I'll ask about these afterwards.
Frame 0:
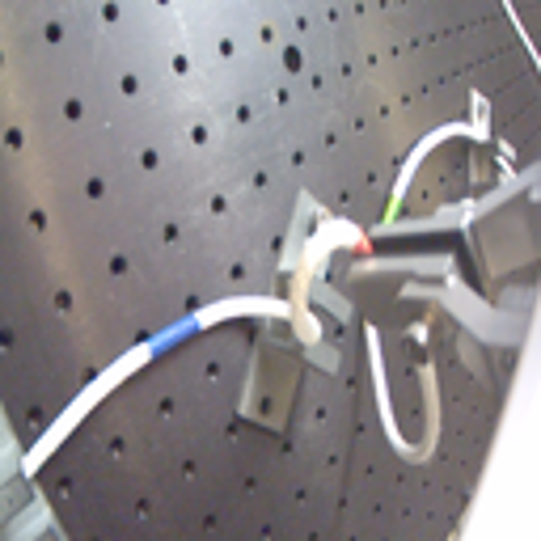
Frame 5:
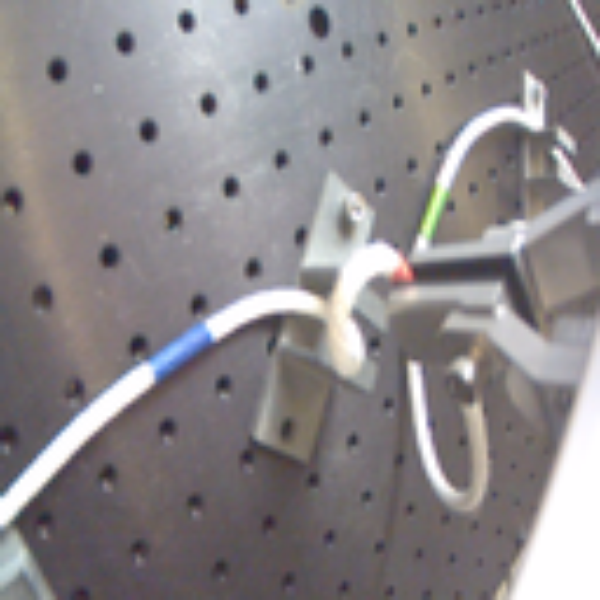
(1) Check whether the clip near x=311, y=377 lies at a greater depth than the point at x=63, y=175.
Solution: yes
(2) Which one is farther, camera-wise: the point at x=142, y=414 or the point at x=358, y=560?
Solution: the point at x=358, y=560
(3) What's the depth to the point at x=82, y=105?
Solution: 14 centimetres
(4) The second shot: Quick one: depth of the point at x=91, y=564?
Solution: 15 centimetres
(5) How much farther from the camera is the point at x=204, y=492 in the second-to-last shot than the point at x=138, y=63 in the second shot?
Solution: 4 centimetres
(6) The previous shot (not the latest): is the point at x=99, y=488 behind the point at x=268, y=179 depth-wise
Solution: no
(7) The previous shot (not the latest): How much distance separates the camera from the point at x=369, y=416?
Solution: 26 centimetres
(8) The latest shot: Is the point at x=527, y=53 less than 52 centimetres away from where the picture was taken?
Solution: yes
